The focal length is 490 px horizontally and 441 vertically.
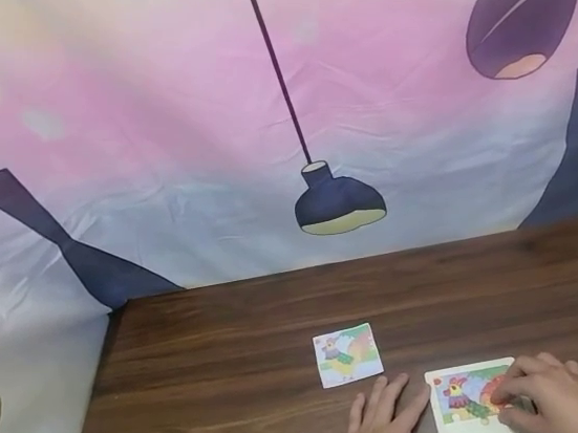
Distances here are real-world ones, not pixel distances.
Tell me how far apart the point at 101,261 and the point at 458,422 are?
498mm

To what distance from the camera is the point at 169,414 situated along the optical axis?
623mm

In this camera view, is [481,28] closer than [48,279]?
Yes

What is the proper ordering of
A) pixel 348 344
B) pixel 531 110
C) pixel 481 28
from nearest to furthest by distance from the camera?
pixel 481 28 < pixel 531 110 < pixel 348 344

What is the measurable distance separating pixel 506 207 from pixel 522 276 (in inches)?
4.13

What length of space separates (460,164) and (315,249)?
243mm

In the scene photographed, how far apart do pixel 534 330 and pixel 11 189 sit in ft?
1.97

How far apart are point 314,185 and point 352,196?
54 mm

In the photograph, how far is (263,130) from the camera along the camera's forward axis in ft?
1.68

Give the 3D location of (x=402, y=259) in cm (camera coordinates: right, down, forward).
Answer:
(16.4, 6.8, 69.7)

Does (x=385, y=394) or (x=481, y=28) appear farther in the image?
(x=385, y=394)

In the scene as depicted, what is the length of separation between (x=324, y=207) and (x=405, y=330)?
20.2 centimetres

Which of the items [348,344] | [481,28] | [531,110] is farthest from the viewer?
[348,344]

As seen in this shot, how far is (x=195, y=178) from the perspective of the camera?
0.58 m

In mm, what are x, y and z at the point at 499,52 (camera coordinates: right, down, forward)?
(188, -163, 440)

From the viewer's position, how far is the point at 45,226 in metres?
0.60

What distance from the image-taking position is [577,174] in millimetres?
580

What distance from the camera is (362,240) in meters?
0.67

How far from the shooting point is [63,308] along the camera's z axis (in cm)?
66.5

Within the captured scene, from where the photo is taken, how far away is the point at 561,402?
15.82 inches

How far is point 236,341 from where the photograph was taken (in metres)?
0.68

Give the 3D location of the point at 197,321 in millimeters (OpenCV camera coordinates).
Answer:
(-132, 169, 728)
